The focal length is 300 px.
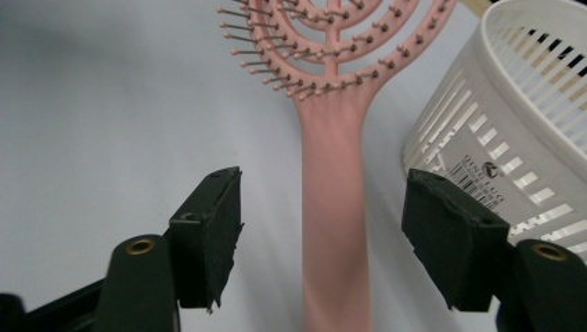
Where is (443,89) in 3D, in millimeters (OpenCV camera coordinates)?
(85, -44, 170)

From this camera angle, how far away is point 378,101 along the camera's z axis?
25.6 cm

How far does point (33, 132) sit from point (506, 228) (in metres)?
0.253

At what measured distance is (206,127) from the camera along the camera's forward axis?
21.6 centimetres

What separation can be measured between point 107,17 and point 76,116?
11.6cm

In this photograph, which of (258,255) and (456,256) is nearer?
(456,256)

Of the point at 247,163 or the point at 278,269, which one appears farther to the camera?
the point at 247,163

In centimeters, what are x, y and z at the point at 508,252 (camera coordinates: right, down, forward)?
(4.8, 1.9, 6.7)

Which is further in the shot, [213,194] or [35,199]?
[35,199]

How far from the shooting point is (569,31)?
0.596ft

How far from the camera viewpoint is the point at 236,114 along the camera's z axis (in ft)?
0.745

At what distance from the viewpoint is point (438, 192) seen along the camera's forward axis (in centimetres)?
8.2

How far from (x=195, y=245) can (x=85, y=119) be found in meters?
0.190

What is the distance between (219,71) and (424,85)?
18.5cm

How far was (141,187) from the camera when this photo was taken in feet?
0.605

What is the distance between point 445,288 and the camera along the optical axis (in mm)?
77

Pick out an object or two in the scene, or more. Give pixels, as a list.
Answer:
- handle (334,208)

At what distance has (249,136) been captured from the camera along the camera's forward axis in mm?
218
